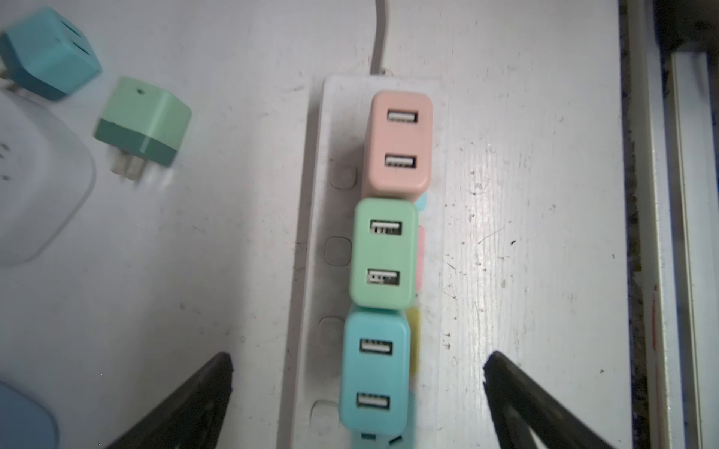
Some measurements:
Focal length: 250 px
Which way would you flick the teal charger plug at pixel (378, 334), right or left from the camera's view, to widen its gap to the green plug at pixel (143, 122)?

Right.

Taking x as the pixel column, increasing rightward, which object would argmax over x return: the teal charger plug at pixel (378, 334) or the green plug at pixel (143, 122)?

The teal charger plug.

